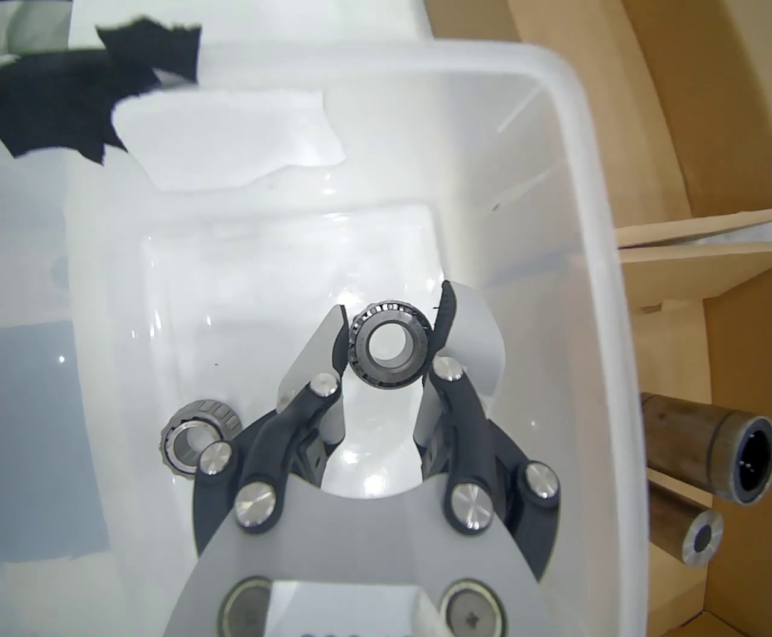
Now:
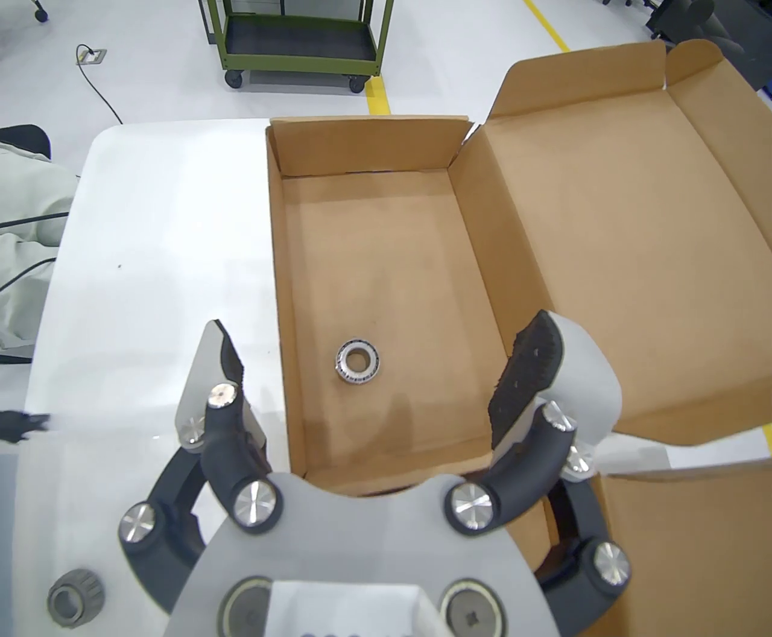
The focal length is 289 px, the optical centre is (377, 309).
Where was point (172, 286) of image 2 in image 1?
[259, 23]
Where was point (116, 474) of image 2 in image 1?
[233, 272]
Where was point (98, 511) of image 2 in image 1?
[215, 322]
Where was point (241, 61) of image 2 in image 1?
out of view
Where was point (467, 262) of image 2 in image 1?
[628, 41]
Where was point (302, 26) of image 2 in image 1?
out of view
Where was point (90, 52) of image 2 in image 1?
out of view
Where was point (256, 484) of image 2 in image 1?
on the gripper
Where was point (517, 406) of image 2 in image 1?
on the gripper
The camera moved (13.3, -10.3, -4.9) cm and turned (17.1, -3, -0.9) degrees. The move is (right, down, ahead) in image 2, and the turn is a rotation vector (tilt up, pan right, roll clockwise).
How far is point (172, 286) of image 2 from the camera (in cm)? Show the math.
Same point in image 1: (259, 23)
Lens distortion: too large to triangulate
Depth ~ 26.9 cm
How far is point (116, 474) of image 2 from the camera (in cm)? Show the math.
Same point in image 1: (233, 272)
Lens distortion: too large to triangulate
Depth ~ 21.3 cm
